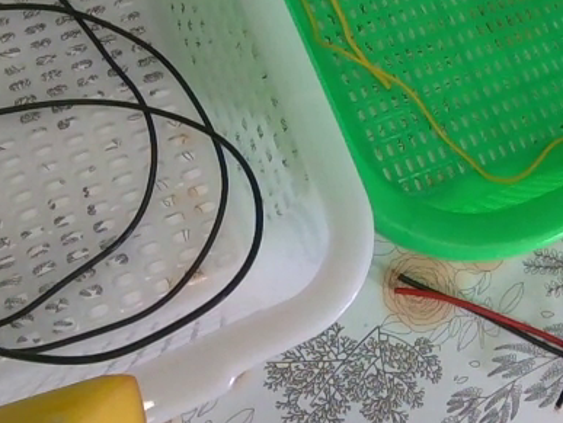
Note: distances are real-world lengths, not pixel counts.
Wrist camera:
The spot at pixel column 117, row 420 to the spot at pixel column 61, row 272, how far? Approximately 20.7 centimeters.
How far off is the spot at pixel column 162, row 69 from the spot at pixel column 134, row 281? I get 11.1 centimeters.
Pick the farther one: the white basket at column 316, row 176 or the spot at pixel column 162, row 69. The farther one is the spot at pixel column 162, row 69.
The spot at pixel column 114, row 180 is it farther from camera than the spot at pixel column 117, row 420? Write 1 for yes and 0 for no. 1
